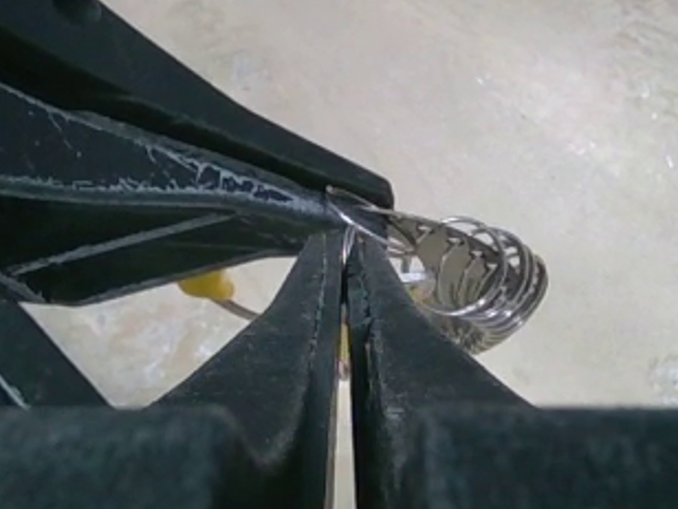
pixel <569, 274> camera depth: 16.1 in
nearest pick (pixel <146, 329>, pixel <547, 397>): pixel <547, 397>
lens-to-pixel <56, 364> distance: 18.5 in
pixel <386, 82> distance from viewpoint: 18.3 in
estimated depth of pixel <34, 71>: 5.9 in
